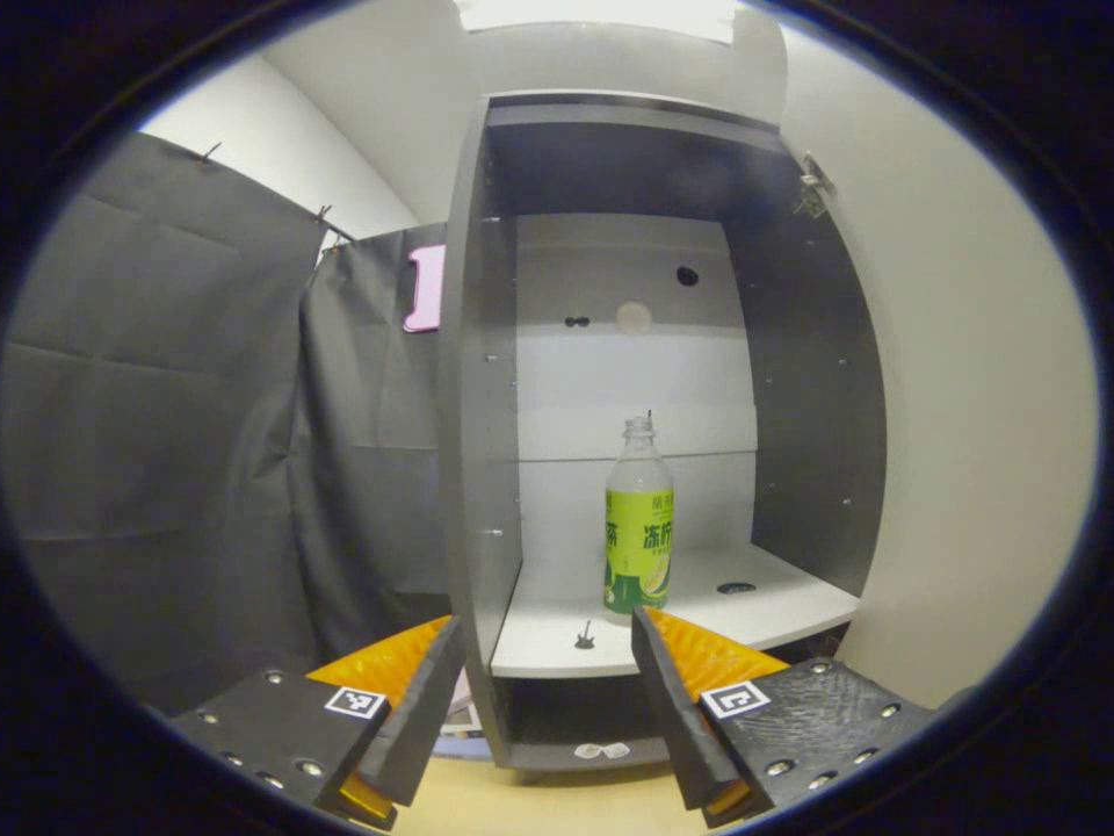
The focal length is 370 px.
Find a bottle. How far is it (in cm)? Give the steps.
Position in the image: (641, 485)
Endpoints: (604, 516), (672, 517)
Apparent size = sqrt((672 - 604)^2 + (517 - 516)^2) = 68 px
True size ≈ 5.8 cm
Depth = focal length * true size / apparent size = 370 * 5.8 / 68 = 31.6 cm
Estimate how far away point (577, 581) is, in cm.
41.6
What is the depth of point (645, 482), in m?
0.296
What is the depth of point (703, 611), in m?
0.297
